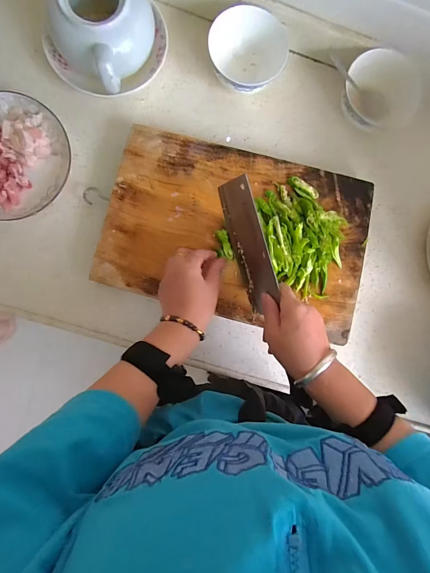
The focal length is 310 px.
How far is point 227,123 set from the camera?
49.1 cm

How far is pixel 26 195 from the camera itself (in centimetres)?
45.7

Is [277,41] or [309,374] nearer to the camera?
[309,374]

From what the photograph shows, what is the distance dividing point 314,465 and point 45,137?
20.44 inches

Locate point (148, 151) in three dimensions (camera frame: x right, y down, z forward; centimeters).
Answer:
(-9.5, -19.2, 44.2)

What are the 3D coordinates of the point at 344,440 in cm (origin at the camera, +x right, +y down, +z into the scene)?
(9.9, 11.7, 23.8)

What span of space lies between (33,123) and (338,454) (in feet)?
1.761

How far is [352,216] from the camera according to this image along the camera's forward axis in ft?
1.546

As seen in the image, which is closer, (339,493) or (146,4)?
(339,493)

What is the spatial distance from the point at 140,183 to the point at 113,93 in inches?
4.57

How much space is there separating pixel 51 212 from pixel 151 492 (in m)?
0.424

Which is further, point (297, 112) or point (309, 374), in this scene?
point (297, 112)

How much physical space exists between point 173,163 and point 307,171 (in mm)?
201

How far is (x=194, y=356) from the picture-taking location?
0.490m

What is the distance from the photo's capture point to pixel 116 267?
17.38 inches

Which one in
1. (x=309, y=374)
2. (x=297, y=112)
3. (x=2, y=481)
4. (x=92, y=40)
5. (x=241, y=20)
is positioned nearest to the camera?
(x=2, y=481)

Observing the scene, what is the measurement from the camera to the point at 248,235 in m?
0.382

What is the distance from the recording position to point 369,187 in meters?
0.473

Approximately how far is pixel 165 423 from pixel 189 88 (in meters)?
0.482

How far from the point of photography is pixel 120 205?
441mm

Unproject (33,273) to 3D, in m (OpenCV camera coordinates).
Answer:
(-0.278, -0.020, 0.480)

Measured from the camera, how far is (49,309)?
47.3 cm

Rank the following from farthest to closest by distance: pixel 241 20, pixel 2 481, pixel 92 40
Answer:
pixel 241 20 > pixel 92 40 > pixel 2 481
